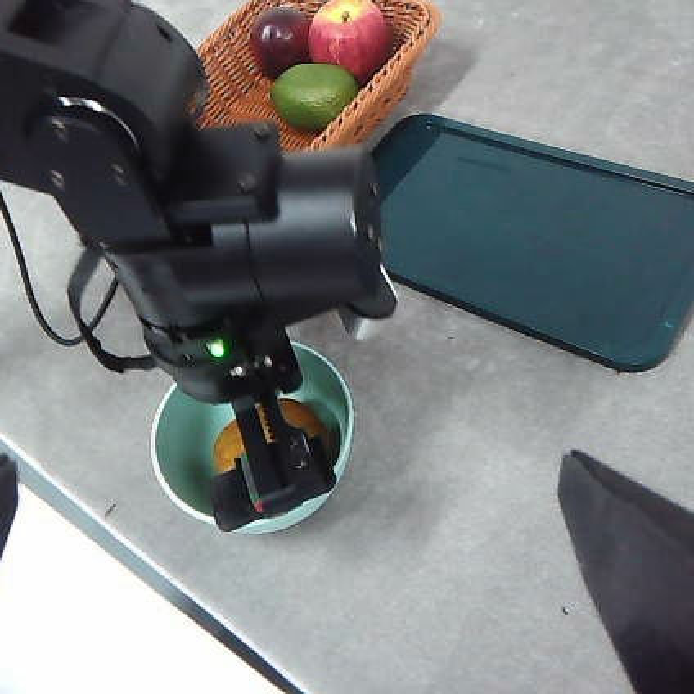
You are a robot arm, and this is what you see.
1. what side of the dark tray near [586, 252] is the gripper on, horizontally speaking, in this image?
left
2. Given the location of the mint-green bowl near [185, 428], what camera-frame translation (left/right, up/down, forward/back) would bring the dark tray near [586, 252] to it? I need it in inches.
left by 10.5 inches, down by 4.4 inches, back by 2.2 inches
